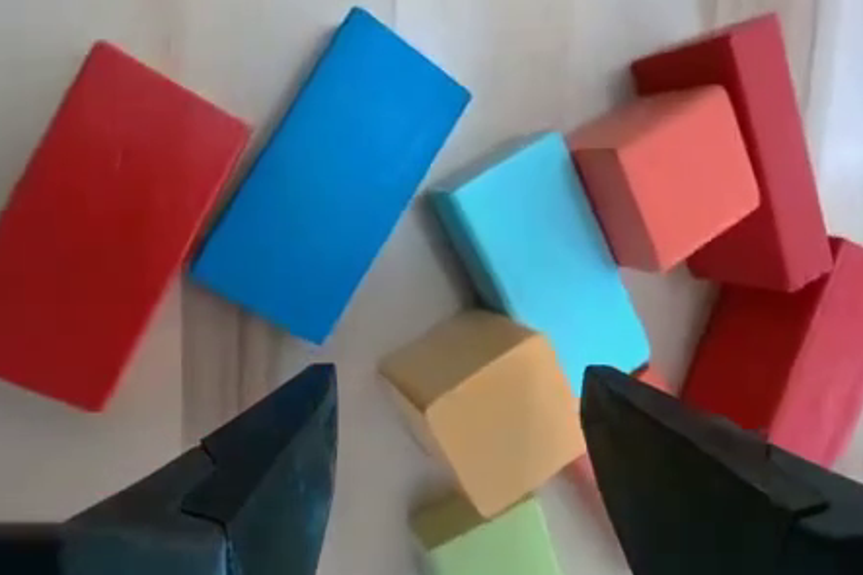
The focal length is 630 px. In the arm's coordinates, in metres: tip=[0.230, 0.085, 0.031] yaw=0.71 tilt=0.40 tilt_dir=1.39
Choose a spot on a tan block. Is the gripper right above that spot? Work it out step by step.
Tan block: at (480, 381)
Going straight down, the gripper lands at: (442, 374)
Error right in the picture: about 0.006 m
Error up in the picture: about 0.000 m
Picture right, in the arm's axes = (cos(yaw), sin(yaw)) = (cos(0.71), sin(0.71)) = (0.758, 0.652)
Picture up, in the arm's axes = (-sin(yaw), cos(yaw)) = (-0.652, 0.758)
Move = error right * picture right + error up * picture up = 0.006 * (0.758, 0.652) + 0.000 * (-0.652, 0.758) = (0.005, 0.004) m
Target = tip + move = (0.230, 0.085) + (0.005, 0.004) = (0.235, 0.089) m
Length of the move = sqrt(0.005^2 + 0.004^2) = 0.006 m
Lined up (within 0.02 m)? 0.006 < 0.02, so yes
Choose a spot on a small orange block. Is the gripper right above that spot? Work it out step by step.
Small orange block: at (661, 156)
Going straight down, the gripper lands at: (442, 374)
Error right in the picture: about 0.045 m
Error up in the picture: about 0.042 m
Picture right, in the arm's axes = (cos(yaw), sin(yaw)) = (cos(0.71), sin(0.71)) = (0.758, 0.652)
Picture up, in the arm's axes = (-sin(yaw), cos(yaw)) = (-0.652, 0.758)
Move = error right * picture right + error up * picture up = 0.045 * (0.758, 0.652) + 0.042 * (-0.652, 0.758) = (0.007, 0.061) m
Target = tip + move = (0.230, 0.085) + (0.007, 0.061) = (0.237, 0.146) m
Length of the move = sqrt(0.007^2 + 0.061^2) = 0.061 m
Lined up (within 0.02 m)? 0.061 >= 0.02, so no
